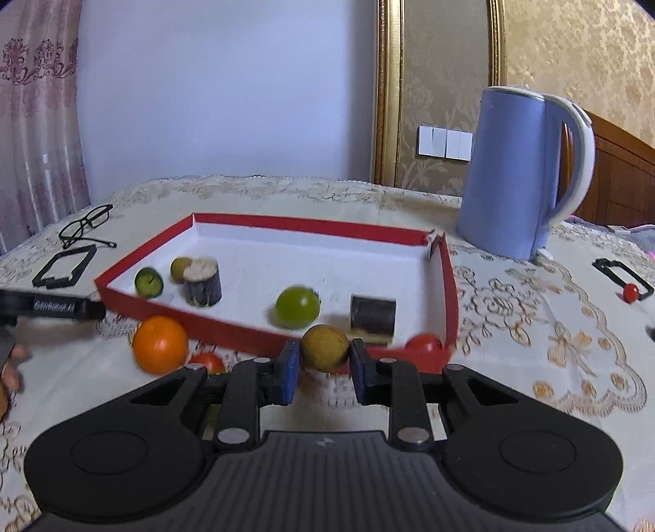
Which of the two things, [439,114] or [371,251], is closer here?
[371,251]

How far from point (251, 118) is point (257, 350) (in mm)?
908

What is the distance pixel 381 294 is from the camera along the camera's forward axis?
0.923 feet

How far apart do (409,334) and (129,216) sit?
53.5cm

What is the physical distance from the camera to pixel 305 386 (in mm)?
191

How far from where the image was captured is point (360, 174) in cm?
96.0

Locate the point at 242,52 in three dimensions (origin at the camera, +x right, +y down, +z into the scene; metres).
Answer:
(-0.265, -0.720, 0.786)

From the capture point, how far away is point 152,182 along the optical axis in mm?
743

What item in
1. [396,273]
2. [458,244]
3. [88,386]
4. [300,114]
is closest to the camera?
[88,386]

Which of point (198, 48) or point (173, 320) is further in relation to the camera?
point (198, 48)

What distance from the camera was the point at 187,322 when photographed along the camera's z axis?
20.7 cm

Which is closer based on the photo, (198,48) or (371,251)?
(371,251)

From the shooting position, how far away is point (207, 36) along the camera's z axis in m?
0.754

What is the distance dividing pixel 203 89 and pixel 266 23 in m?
0.312

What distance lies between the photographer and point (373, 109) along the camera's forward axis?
2.643 feet

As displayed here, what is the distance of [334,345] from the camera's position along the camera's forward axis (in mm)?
124

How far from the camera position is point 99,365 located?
0.614ft

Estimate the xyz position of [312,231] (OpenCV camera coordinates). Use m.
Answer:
(-0.014, -0.049, 0.355)

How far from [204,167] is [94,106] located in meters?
0.626

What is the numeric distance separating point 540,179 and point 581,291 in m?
0.152

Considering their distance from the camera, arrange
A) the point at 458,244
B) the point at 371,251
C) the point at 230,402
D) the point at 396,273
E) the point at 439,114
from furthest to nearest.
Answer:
the point at 439,114, the point at 458,244, the point at 371,251, the point at 396,273, the point at 230,402

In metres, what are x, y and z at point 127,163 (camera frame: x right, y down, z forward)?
(-0.779, -0.435, 0.973)

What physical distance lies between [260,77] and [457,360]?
981 millimetres
